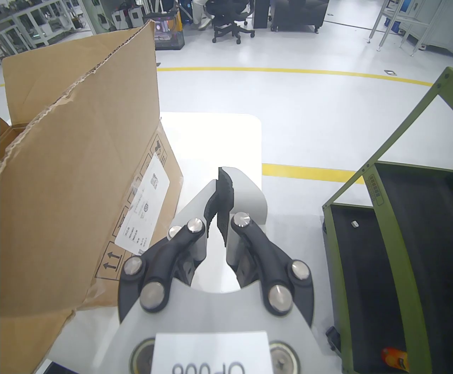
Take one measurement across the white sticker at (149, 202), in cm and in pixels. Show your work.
True span ≈ 12.7 cm
Edges: (128, 250), (164, 169)
Span in the image = √((164 − 128)² + (250 − 169)²) = 89 px
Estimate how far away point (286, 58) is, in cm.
202.9
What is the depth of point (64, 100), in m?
0.079
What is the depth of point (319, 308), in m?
0.717
